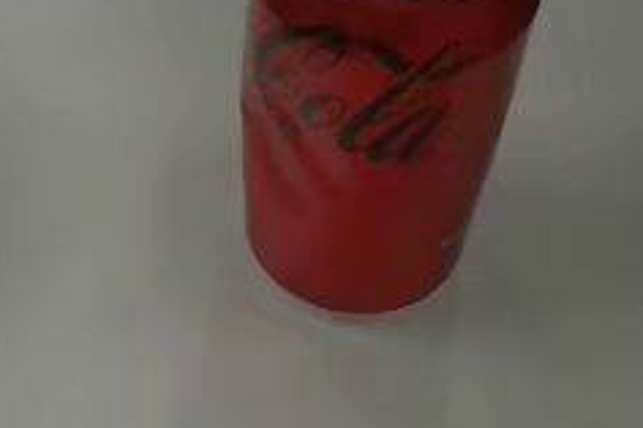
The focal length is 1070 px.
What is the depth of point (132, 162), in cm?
34.6
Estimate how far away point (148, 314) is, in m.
0.311
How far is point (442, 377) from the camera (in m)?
0.300
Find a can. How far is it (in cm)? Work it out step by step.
Position in the image: (385, 85)
Endpoints: (248, 36), (505, 111)
Apparent size = √((505 − 248)² + (111 − 36)²) = 268 px
True size ≈ 6.3 cm
Depth = focal length × true size / apparent size = 1070 × 6.3 / 268 = 25.2 cm
